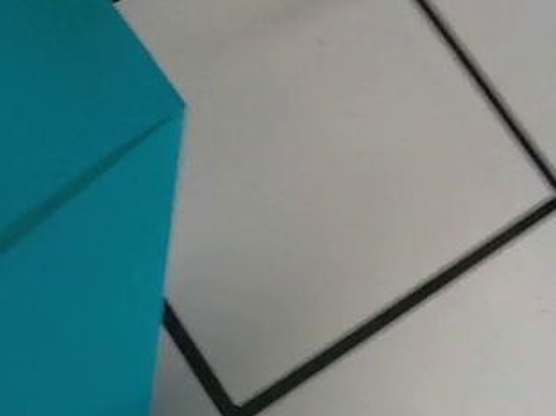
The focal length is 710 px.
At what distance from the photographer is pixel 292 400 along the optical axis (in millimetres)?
151

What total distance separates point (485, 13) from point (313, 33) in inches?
1.88

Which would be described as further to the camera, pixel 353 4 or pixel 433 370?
pixel 353 4

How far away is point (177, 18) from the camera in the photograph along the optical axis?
0.177 m

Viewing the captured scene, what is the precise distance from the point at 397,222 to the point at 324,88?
0.123 feet

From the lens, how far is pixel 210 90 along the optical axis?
0.172 metres

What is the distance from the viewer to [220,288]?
0.156 metres

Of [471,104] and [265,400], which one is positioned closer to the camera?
[265,400]

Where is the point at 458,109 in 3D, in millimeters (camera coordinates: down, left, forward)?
(-24, -45, 184)

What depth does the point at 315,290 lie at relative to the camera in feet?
0.527

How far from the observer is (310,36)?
0.598 feet

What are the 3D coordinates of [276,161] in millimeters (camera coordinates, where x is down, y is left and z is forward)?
(-11, 1, 169)

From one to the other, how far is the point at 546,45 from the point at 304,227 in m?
0.085

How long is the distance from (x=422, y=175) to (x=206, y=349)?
68 millimetres

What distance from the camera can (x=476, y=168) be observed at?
18.0cm

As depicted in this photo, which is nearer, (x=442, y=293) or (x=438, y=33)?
(x=442, y=293)

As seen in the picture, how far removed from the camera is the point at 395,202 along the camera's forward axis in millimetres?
172

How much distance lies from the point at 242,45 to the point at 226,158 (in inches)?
1.18

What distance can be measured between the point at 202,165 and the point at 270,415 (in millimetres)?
59

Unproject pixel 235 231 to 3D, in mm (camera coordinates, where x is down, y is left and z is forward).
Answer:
(5, 10, 162)

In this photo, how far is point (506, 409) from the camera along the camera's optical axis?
16.0cm
